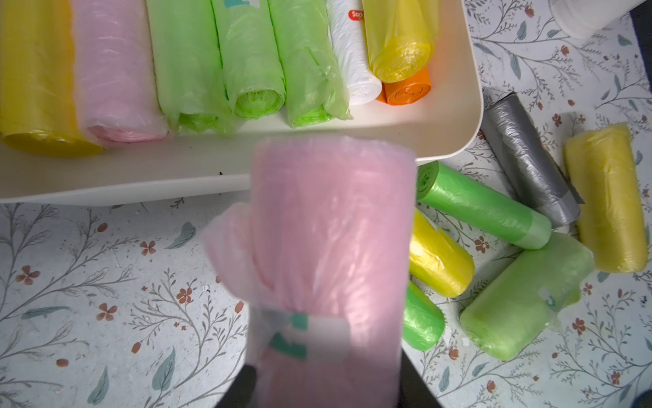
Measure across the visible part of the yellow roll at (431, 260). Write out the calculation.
Actual size ~ 4.6 cm
Opposite edges: (418, 278), (450, 237)
Size in pixels = sqrt((450 - 418)**2 + (278 - 237)**2) = 52 px
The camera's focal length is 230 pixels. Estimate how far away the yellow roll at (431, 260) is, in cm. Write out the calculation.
Distance = focal length * actual size / size in pixels = 230 * 4.6 / 52 = 20.3 cm
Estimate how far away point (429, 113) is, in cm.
24.2
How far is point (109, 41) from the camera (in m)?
0.161
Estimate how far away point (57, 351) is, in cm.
17.6
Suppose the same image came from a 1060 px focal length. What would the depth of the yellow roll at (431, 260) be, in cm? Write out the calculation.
Distance = focal length * actual size / size in pixels = 1060 * 4.6 / 52 = 93.8 cm
